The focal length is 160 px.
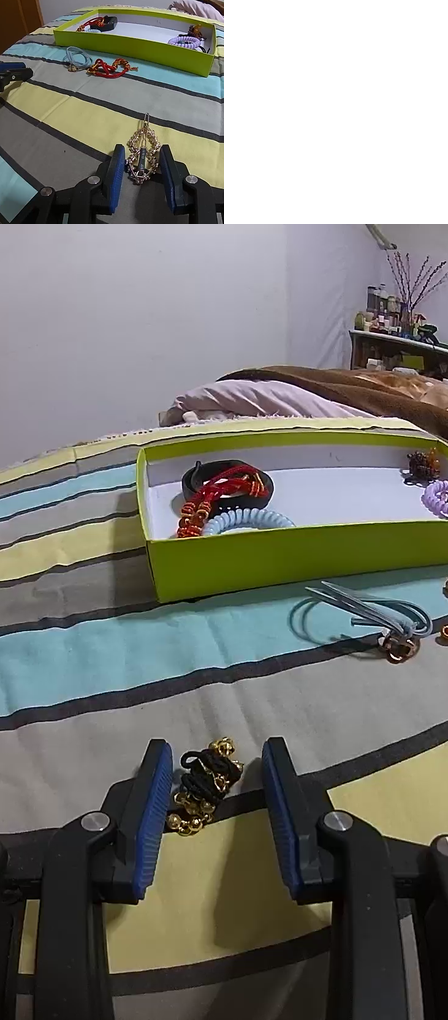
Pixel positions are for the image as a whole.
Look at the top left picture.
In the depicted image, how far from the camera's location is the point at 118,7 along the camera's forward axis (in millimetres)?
445

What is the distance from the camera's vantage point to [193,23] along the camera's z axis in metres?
0.250

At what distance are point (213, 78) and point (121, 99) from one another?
0.406 ft

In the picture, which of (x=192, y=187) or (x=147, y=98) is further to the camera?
(x=147, y=98)

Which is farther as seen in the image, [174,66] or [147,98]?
[174,66]

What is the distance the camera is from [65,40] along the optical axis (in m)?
0.262

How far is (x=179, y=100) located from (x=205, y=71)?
60mm

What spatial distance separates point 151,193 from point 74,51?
0.241 m

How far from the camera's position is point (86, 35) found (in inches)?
8.92

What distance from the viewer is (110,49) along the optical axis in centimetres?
22.5

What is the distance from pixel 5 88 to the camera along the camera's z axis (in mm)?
220

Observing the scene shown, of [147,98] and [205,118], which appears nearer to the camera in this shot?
[205,118]

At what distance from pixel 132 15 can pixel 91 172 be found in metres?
0.329

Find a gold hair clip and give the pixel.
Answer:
[143,156]

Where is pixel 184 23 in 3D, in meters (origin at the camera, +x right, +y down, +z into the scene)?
(0.139, -0.180, 0.259)

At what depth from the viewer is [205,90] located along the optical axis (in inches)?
6.28

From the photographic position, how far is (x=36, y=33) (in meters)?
0.375

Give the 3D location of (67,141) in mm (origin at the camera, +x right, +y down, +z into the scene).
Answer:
(-41, 27, 141)
